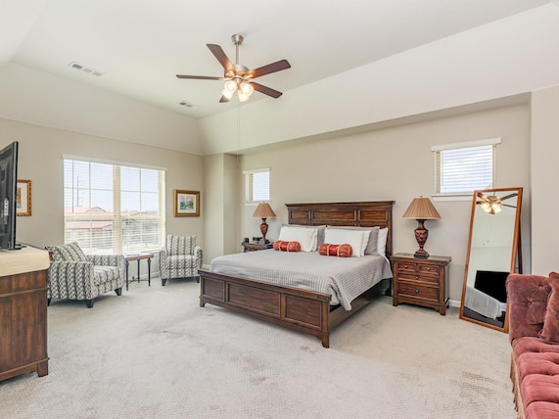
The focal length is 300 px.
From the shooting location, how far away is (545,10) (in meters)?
2.86

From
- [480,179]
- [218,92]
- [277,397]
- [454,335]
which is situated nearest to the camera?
[277,397]

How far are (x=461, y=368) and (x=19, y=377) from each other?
12.4 feet

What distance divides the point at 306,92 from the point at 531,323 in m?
3.98

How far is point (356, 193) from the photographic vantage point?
5301 millimetres

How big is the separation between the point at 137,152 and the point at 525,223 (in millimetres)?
6524

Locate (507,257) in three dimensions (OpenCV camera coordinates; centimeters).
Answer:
(281, 60, 371)

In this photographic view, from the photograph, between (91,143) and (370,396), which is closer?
(370,396)

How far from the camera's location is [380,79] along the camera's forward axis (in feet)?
13.3

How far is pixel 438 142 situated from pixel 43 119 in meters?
6.12

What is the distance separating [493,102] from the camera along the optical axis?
3749mm

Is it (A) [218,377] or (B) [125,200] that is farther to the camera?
(B) [125,200]

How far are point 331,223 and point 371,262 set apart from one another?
4.52 feet

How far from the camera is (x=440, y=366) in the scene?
268cm

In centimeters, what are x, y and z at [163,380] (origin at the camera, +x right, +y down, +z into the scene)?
(-95, 140, 242)

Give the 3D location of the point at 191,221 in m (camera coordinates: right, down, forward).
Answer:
(-2.09, 0.29, 6.98)

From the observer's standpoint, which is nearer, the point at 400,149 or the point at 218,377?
the point at 218,377

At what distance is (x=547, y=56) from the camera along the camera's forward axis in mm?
3122

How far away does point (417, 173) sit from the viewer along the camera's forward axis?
4.66 meters

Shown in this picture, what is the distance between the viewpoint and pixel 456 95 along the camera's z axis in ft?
12.4

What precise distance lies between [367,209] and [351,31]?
2.72 m

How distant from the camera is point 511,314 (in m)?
2.18

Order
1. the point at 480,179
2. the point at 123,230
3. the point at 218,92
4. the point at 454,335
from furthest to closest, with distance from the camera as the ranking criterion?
the point at 123,230, the point at 218,92, the point at 480,179, the point at 454,335
